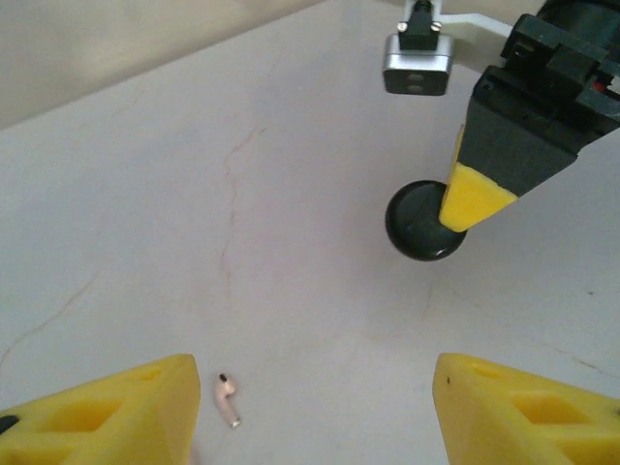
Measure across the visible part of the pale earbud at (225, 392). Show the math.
True size ≈ 3.1 cm
Opposite edges: (222, 372), (230, 426)
Size in pixels = √((230 - 222)² + (426 - 372)²) = 55 px
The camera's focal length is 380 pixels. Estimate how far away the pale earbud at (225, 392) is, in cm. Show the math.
Depth = focal length · true size / size in pixels = 380 · 3.1 / 55 = 21.4 cm
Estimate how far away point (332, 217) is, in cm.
33.8
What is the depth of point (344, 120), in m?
0.436
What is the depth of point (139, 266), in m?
0.306
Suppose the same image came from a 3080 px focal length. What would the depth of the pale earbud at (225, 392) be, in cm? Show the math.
Depth = focal length · true size / size in pixels = 3080 · 3.1 / 55 = 173.6 cm
